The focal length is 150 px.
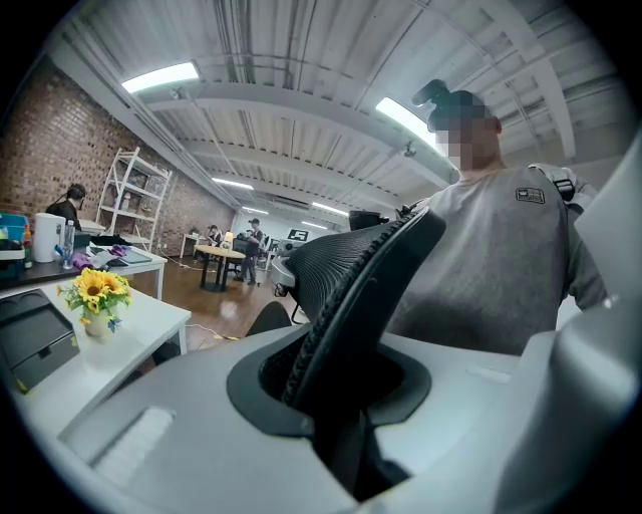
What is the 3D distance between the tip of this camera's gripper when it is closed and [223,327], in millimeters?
2002

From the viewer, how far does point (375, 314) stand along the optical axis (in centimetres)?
6.9

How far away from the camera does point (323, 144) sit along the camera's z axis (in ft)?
7.543

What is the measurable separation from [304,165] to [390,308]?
352.5cm

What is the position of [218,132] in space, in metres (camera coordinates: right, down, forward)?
(-2.073, -2.412, 2.172)

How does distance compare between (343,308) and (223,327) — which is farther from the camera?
(223,327)

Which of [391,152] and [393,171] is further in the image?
[393,171]

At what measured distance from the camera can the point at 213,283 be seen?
270.7 cm

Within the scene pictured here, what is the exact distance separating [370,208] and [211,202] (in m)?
5.527

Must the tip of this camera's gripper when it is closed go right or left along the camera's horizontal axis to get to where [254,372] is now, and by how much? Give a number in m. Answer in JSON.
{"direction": "left", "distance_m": 0.043}

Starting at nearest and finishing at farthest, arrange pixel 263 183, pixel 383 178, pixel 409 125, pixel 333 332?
pixel 333 332, pixel 409 125, pixel 383 178, pixel 263 183

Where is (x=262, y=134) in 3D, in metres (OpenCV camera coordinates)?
(-1.088, -2.154, 2.216)

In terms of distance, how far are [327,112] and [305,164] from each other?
1.652m

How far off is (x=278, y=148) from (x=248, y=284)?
10.187 feet

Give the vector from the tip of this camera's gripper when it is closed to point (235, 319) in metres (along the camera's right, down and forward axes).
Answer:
(-1.174, 0.832, 1.660)

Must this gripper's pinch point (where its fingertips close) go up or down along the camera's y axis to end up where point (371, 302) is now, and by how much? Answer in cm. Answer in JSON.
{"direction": "up", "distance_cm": 3.0}

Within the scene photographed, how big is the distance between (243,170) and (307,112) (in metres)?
3.332

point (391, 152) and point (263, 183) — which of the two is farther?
point (263, 183)

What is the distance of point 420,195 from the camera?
2834 mm

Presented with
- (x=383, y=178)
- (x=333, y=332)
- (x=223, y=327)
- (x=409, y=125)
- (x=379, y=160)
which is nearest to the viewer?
(x=333, y=332)

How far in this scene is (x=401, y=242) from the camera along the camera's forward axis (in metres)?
0.072

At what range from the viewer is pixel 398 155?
1633 mm

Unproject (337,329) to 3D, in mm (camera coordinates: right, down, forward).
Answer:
(7, 35, 65)

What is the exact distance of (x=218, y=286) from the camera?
2.672 meters

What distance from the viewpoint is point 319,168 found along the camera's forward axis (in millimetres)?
3056

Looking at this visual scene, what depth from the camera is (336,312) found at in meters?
0.067

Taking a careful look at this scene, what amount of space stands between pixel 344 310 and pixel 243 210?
5561 mm
